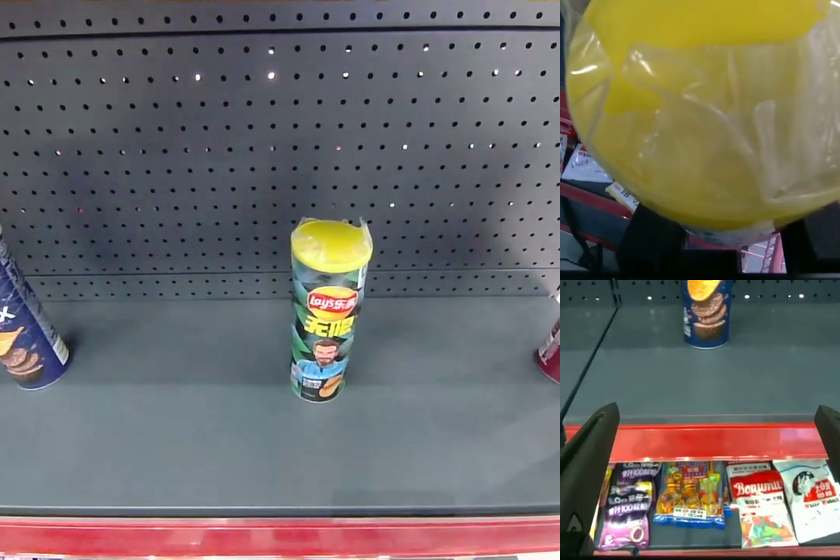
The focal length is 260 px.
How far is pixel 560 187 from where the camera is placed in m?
0.69

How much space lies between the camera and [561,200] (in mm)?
1049

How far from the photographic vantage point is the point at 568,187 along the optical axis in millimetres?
682

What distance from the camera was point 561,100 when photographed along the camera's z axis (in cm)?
31.1

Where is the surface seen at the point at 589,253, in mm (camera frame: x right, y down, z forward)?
(-425, 442, 993)

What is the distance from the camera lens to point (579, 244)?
1.03m

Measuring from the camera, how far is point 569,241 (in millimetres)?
1035

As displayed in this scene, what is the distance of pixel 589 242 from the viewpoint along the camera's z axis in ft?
3.33

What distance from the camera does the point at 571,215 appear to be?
3.370 ft

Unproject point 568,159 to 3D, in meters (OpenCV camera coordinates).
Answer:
(-0.356, 0.055, 0.702)

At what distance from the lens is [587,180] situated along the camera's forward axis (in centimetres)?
67.9
